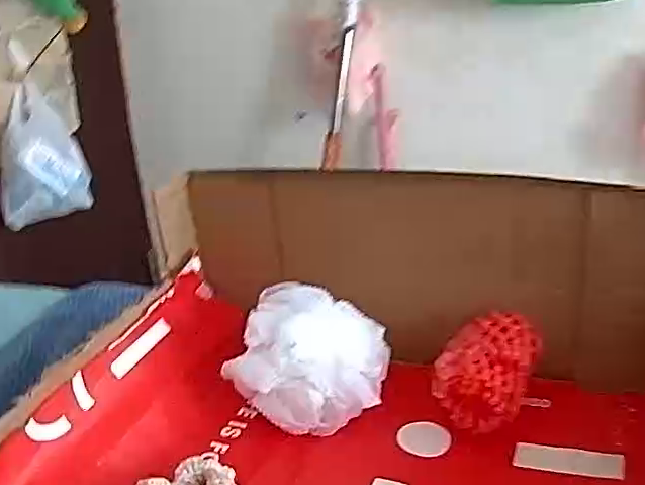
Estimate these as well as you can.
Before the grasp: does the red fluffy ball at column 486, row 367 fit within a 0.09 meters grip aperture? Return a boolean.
True
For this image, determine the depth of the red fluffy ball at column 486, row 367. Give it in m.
Around 0.346 meters.
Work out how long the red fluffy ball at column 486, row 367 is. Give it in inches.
Around 3.1 inches.
